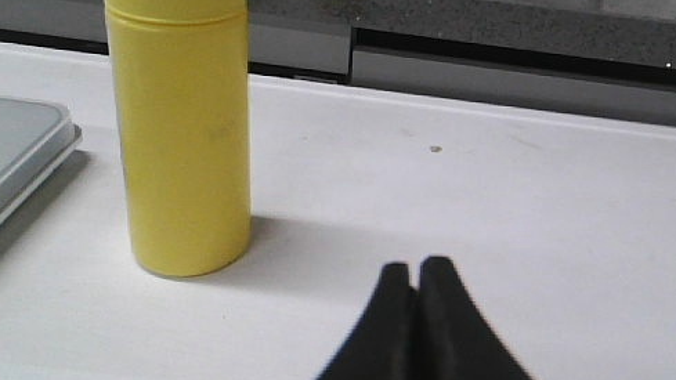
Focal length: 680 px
What is the current distance between the fingertips and the yellow bottle?
Estimated at 22.2 cm.
